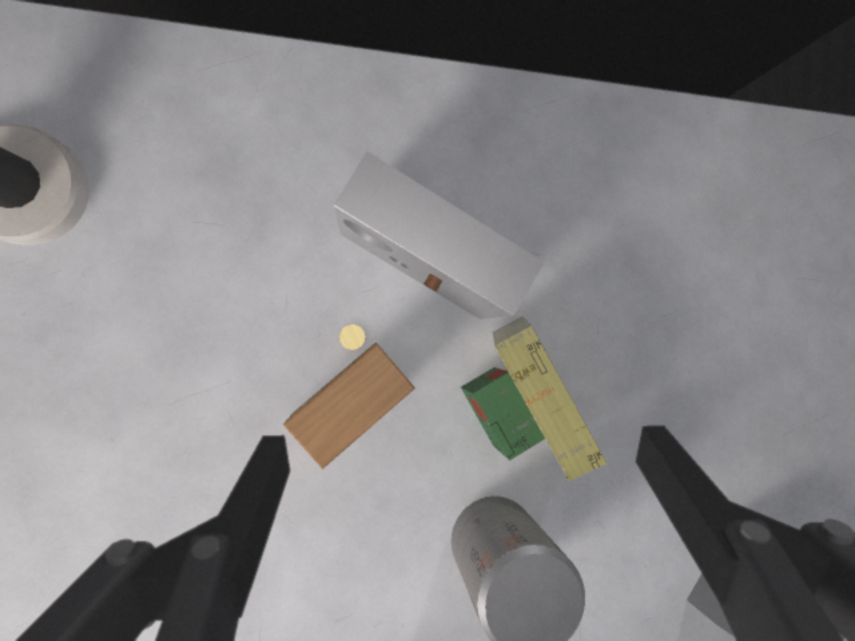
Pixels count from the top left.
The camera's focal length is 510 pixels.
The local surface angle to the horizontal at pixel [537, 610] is 0 degrees.
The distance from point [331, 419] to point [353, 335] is 85 mm.
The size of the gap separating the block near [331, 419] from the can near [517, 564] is 114 mm.
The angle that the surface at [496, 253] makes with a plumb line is 90 degrees.
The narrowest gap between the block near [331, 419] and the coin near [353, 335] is 5 mm.
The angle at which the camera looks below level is 83 degrees.
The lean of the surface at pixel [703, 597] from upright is 0 degrees.
